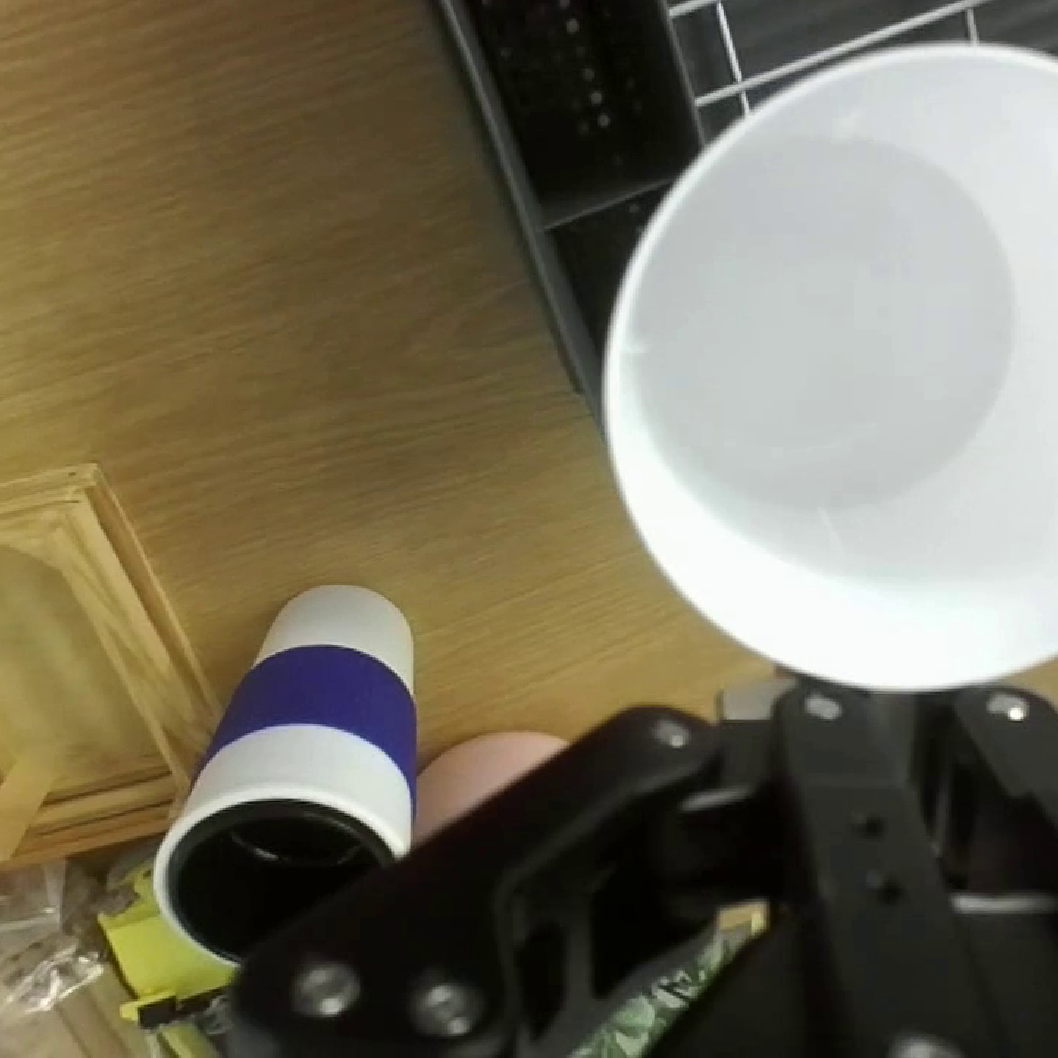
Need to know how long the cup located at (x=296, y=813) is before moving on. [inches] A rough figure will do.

close to 7 in

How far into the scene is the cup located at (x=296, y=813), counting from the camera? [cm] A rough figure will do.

It's about 38 cm away.

